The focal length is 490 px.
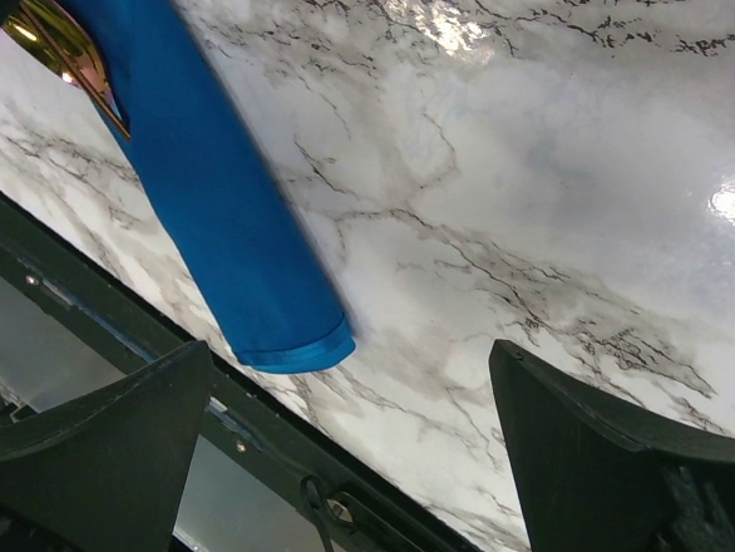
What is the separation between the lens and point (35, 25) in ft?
0.68

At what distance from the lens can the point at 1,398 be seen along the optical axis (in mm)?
829

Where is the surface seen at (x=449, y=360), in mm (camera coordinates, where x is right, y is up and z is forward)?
(39, -40, 233)

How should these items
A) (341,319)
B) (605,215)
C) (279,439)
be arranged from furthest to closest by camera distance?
(279,439) > (341,319) > (605,215)

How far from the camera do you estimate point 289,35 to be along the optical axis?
17.8cm

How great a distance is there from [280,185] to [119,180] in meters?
0.12

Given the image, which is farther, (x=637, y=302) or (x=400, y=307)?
(x=400, y=307)

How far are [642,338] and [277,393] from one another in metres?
0.23

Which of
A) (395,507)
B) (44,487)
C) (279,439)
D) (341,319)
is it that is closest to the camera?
(44,487)

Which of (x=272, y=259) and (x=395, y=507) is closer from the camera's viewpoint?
(x=272, y=259)

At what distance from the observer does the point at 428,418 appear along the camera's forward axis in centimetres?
26.8

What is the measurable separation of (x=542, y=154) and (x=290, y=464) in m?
0.33

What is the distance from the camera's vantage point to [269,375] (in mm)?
328

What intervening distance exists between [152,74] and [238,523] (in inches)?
20.66

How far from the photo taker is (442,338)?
22.7 cm

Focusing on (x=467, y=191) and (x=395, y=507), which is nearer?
(x=467, y=191)

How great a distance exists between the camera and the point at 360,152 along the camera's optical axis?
191 mm

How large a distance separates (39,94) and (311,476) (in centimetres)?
31.0

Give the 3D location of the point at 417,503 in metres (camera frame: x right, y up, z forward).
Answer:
(0.034, -0.157, 0.335)

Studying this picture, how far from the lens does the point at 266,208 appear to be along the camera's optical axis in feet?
0.71

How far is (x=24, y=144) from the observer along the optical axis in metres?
0.32

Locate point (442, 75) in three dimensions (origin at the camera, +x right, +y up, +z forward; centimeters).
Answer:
(2.4, 6.4, 15.9)

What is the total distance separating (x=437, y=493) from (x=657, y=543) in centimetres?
26.5
